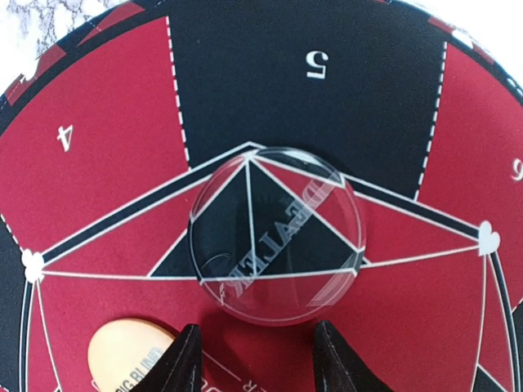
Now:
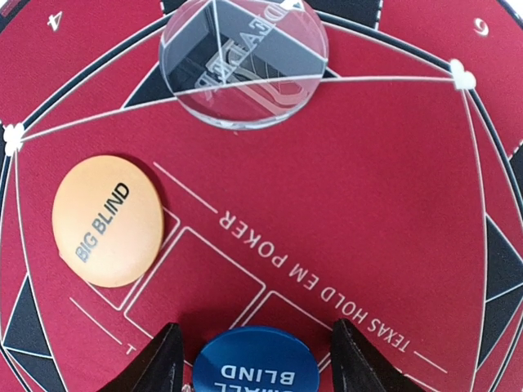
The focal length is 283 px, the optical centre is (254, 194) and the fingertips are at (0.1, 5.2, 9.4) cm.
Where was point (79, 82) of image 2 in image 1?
[100, 232]
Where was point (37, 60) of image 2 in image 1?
[50, 185]
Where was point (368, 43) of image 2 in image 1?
[404, 218]
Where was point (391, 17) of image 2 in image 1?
[432, 181]
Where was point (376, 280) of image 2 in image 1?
out of view
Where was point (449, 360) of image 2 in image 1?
out of view
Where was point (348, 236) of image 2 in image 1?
out of view
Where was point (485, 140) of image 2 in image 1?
[493, 300]
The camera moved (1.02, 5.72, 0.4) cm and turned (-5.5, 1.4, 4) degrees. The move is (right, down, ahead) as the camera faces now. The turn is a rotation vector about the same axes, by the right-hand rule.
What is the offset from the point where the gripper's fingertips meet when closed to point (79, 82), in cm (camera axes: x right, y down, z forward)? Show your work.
In image 1: (100, 232)
Lens distortion: too large to triangulate
Depth by eye: about 9.7 cm
Right of the camera: about -7.4 cm
Down from the camera: about -4.7 cm
Offset = (right, down, depth) - fingertips = (-7.4, -4.7, 9.7) - (0.1, 5.2, 9.4) = (-7.5, -9.9, 0.3) cm
Is that point where the fingertips would close? no
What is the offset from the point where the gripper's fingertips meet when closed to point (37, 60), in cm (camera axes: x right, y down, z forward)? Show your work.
In image 1: (50, 185)
Lens distortion: too large to triangulate
Depth by eye: about 9.8 cm
Right of the camera: about -10.5 cm
Down from the camera: about -6.4 cm
Offset = (right, down, depth) - fingertips = (-10.5, -6.4, 9.8) - (0.1, 5.2, 9.4) = (-10.6, -11.6, 0.4) cm
Is that point where the fingertips would close? no
